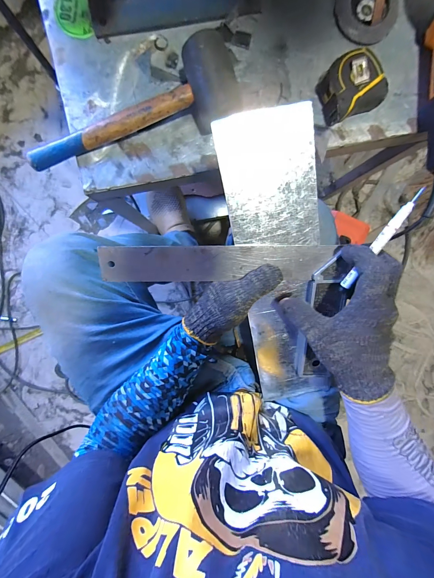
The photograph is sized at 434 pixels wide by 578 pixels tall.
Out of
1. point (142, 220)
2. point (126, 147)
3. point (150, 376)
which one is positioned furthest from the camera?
point (142, 220)

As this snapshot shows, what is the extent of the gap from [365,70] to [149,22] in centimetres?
31.1

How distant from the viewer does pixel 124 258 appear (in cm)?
30.1

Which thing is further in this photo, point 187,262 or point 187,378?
point 187,378

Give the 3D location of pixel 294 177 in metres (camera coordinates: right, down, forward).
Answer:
(0.083, -0.120, 0.275)

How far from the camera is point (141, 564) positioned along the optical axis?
0.193m

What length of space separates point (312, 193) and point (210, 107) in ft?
0.614

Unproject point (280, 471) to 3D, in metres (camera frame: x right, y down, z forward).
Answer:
(0.063, 0.181, 0.254)

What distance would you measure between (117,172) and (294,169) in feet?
0.871

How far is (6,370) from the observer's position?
0.918 metres

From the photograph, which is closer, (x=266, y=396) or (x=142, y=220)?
(x=266, y=396)

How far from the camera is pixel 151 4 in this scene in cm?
36.0

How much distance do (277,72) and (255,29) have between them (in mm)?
66

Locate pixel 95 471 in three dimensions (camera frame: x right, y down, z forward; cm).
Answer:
(-13.4, 20.2, 28.3)

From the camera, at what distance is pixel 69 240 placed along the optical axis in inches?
15.11

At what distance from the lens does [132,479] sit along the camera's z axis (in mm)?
262

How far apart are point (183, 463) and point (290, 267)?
0.257 metres

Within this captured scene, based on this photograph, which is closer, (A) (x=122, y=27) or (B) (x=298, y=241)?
(B) (x=298, y=241)

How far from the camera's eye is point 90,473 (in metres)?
0.280

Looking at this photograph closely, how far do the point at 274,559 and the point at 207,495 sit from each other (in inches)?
2.68

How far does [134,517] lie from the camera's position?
0.227 m

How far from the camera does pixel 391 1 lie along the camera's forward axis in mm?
376

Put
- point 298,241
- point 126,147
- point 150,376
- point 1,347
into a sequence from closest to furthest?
point 298,241 < point 150,376 < point 126,147 < point 1,347
